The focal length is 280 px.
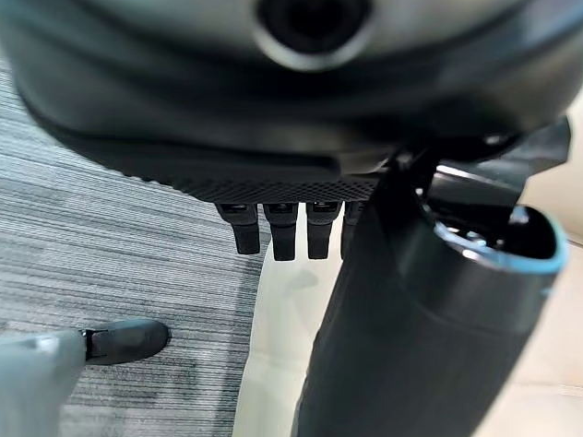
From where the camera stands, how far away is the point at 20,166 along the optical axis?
58.4cm

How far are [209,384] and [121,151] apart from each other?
0.618 meters

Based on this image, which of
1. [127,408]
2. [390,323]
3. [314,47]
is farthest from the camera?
[127,408]

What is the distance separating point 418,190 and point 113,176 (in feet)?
2.255

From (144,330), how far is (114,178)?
321 millimetres

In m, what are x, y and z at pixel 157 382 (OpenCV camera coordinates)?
(-0.258, 0.316, 0.542)

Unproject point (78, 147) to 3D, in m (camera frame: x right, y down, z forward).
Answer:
(-0.049, -0.016, 0.068)

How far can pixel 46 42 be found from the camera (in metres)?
0.049

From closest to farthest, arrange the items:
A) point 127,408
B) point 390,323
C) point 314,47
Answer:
1. point 314,47
2. point 390,323
3. point 127,408

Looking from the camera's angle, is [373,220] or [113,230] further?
[113,230]

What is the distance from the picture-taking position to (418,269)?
6.4 cm

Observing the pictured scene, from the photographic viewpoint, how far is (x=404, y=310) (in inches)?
2.64

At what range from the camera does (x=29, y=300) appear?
0.530m

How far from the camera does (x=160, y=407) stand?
1.749ft

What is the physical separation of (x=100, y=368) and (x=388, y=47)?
680 millimetres

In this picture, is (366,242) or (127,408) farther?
(127,408)

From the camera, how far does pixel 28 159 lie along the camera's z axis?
0.590 metres

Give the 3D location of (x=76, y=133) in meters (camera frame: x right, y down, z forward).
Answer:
(-0.046, -0.018, 0.064)

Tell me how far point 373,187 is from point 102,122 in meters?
0.069

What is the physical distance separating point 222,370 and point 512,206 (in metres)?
0.627

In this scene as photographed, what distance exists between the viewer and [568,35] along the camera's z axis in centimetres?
4.5

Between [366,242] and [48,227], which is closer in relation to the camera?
[366,242]

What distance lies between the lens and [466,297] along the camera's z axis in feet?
0.193
